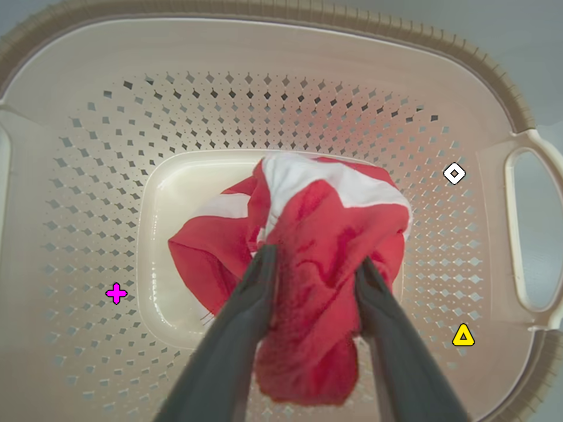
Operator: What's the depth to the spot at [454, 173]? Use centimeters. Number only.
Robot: 16.8
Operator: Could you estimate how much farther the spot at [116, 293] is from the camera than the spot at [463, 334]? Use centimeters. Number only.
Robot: 6.8
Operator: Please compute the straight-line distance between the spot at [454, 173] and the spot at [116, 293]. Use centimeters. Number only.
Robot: 24.7
